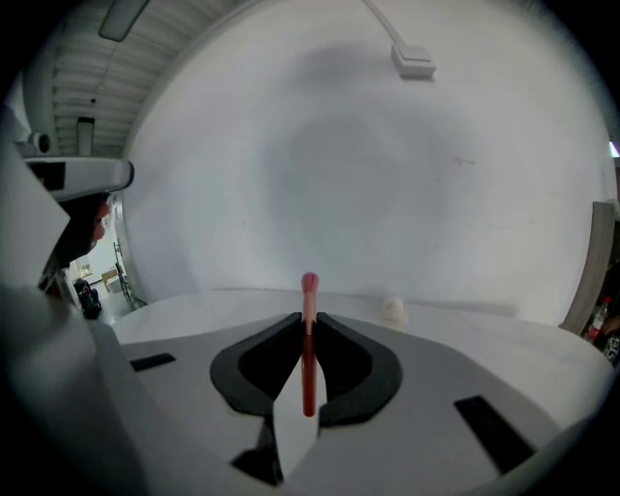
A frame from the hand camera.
Give me the depth of point 228,180. [centimetres]
40.0 cm
please estimate depth for point 430,159
[centimetres]
23.2 cm
Checking: how far is point 358,264 from my camera right now, in centimetres?
34.2 cm
Measure how far point 200,294 and point 379,237 are from each other. [centimetres]
61.1 cm
Please determine whether point 239,260 is closer to the camera than point 379,237.
no
Could you tell me how far apart point 239,260 and point 358,264 really are, in centimetres?
37.6 cm
Between point 200,294 and point 408,265, which is nearer the lens?
point 408,265
